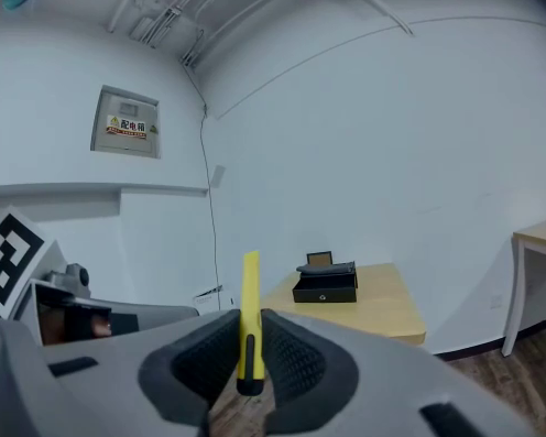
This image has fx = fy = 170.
Input: What is the depth value of the surface at (226, 108)?
Output: About 130.7 cm.
Input: Depth to the surface at (326, 146), please.
Output: About 96.0 cm.
Input: How far back from the lens is the surface at (140, 121)?
Output: About 88.8 cm.
Input: Which of the surface at (227, 279) or the surface at (400, 219) is the shorter distance from the camera?
Output: The surface at (400, 219).
